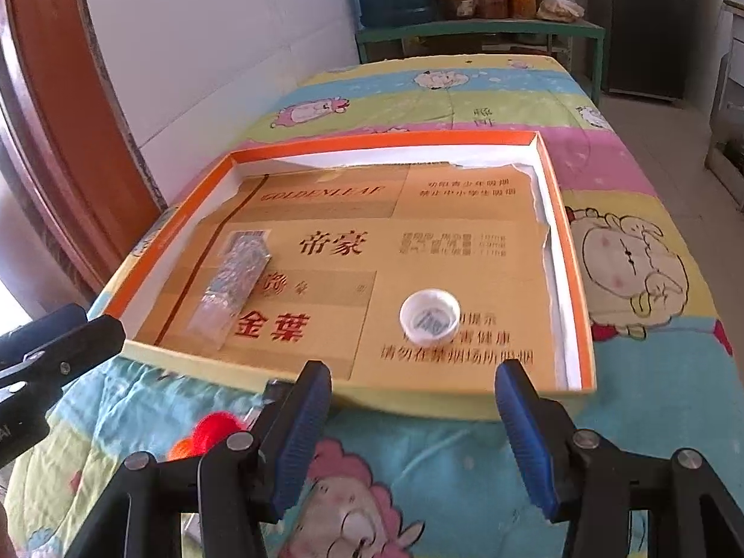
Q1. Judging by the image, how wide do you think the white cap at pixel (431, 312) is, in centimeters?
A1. 3.1

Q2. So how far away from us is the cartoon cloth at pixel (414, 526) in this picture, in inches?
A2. 4.9

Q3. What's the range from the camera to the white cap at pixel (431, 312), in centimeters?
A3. 19.1

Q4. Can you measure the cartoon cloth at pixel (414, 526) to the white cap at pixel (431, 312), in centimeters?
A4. 10.7

